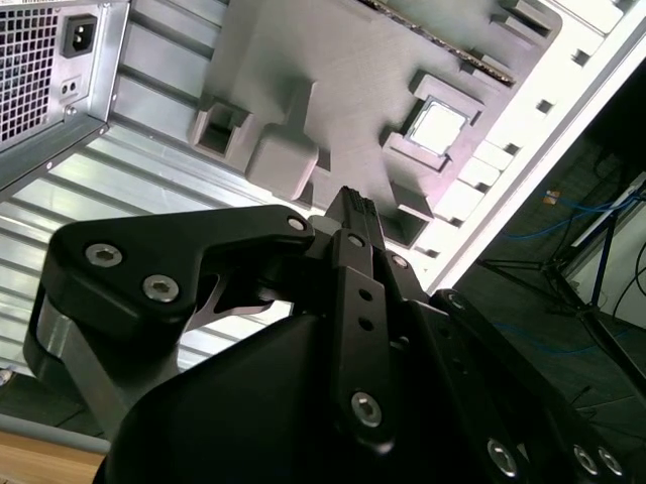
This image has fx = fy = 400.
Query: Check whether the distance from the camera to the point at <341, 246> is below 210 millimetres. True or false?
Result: True.
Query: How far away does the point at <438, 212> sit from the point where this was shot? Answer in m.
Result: Roughly 0.371 metres.
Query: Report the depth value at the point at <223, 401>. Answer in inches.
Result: Somewhere near 2.4 inches.
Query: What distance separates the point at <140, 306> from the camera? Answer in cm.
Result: Around 6.8 centimetres.
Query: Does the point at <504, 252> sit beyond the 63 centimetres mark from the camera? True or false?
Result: True.
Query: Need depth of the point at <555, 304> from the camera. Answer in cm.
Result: Roughly 152.5 centimetres from the viewpoint.
